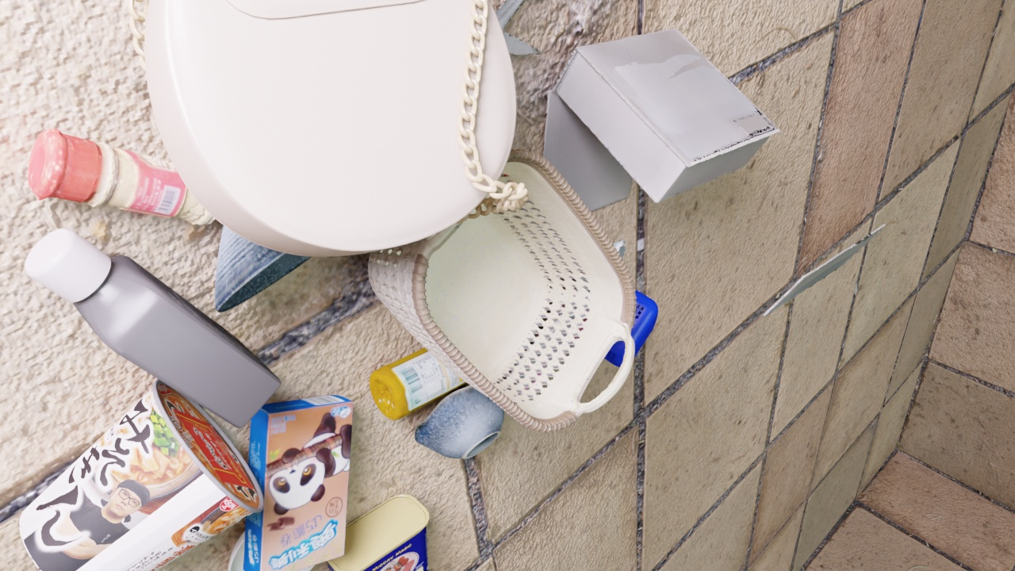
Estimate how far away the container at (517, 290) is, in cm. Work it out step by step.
Opposite edges: (461, 220), (597, 408)
Physical size ≈ 20.8 cm
Apparent size = sqrt((597 - 461)^2 + (408 - 220)^2) = 232 px
Focal length ≈ 730 px
Distance = focal length * physical size / apparent size = 730 * 20.8 / 232 = 65.4 cm
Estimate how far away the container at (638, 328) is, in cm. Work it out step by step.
Opposite edges: (649, 297), (617, 366)
Physical size ≈ 9.7 cm
Apparent size = sqrt((649 - 617)^2 + (366 - 297)^2) = 76 px
Distance = focal length * physical size / apparent size = 730 * 9.7 / 76 = 93.2 cm
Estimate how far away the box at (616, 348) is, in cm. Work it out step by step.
Opposite edges: (536, 257), (536, 395)
Physical size ≈ 15.8 cm
Apparent size = 395 - 257 = 138 px
Distance = focal length * physical size / apparent size = 730 * 15.8 / 138 = 83.6 cm
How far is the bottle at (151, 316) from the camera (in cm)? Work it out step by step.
Opposite edges: (38, 242), (260, 407)
Physical size ≈ 18.9 cm
Apparent size = sqrt((260 - 38)^2 + (407 - 242)^2) = 277 px
Distance = focal length * physical size / apparent size = 730 * 18.9 / 277 = 49.8 cm
